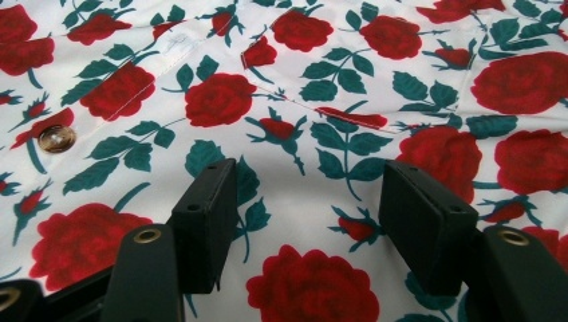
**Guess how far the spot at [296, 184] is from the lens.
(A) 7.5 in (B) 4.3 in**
B

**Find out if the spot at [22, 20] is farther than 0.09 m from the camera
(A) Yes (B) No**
A

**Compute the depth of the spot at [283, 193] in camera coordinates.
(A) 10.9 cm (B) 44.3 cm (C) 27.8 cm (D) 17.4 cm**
A

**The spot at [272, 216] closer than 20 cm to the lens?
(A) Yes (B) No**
A

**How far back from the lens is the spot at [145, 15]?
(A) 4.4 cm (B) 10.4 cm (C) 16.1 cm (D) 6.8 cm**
C

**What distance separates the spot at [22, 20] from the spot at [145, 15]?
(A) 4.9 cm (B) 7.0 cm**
B

